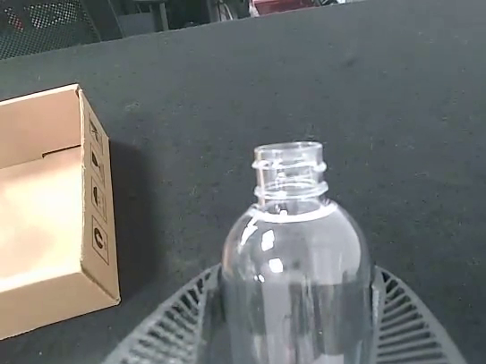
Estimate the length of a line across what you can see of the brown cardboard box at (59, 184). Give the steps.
Physical size ≈ 15.2 cm
Edges: (59, 88), (59, 320)
Size in the image = 320 - 88 = 232 px
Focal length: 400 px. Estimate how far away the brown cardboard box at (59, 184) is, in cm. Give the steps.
Depth = focal length × physical size / size in the image = 400 × 15.2 / 232 = 26.2 cm
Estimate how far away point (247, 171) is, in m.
0.29
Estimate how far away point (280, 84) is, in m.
0.33
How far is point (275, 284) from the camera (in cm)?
10.6
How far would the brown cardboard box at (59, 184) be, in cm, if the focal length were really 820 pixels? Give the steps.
Depth = focal length × physical size / size in the image = 820 × 15.2 / 232 = 53.7 cm
